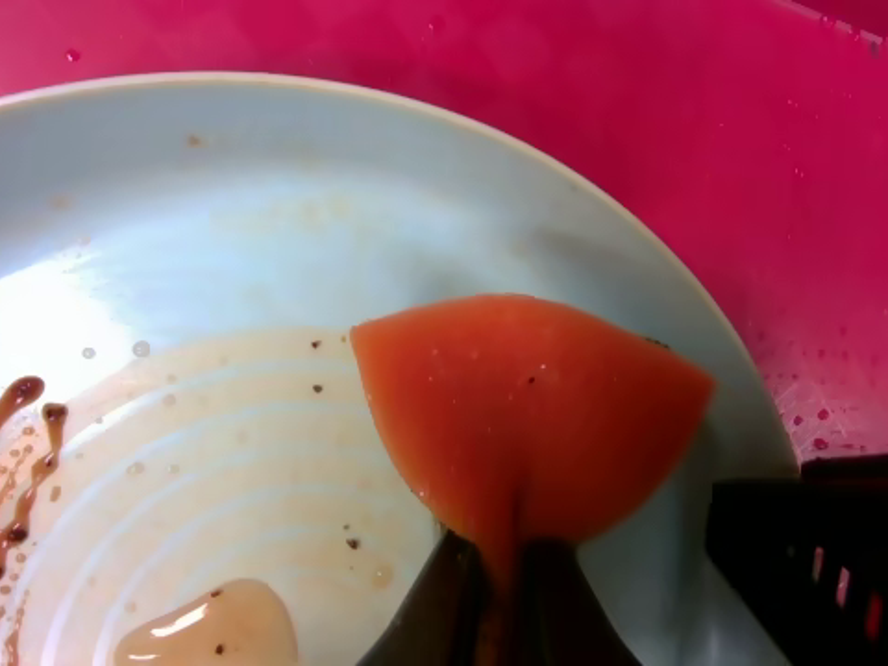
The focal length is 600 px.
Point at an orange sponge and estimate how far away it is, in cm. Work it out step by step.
Position in the image: (533, 417)
Edge pixels: (404, 477), (631, 333)
Span in pixels = sqrt((631 - 404)^2 + (477 - 333)^2) = 269 px
Actual span: about 4.3 cm
Depth = focal length * actual span / span in pixels = 600 * 4.3 / 269 = 9.6 cm
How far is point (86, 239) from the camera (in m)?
0.091
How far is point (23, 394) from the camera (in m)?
0.092
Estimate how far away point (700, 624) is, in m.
0.116
